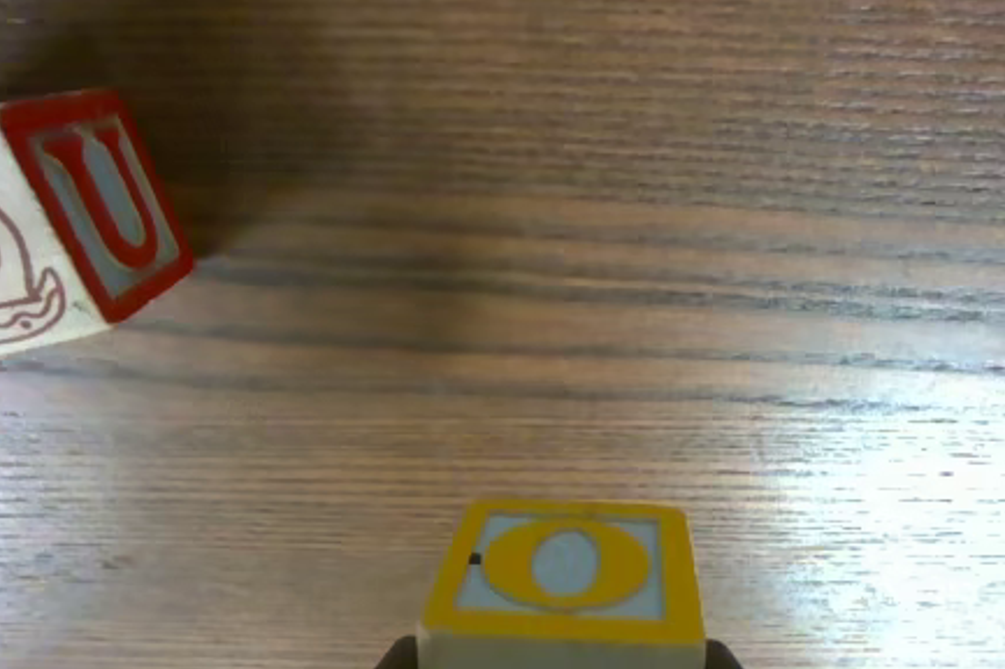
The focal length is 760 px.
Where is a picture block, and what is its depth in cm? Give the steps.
Location: (560, 630)
Edges: (421, 662), (702, 662)
Span in the image = 702 - 421 = 281 px
Actual span: about 2.9 cm
Distance = focal length * actual span / span in the image = 760 * 2.9 / 281 = 7.8 cm
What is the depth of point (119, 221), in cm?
10.7
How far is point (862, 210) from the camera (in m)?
0.124
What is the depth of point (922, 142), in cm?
11.9
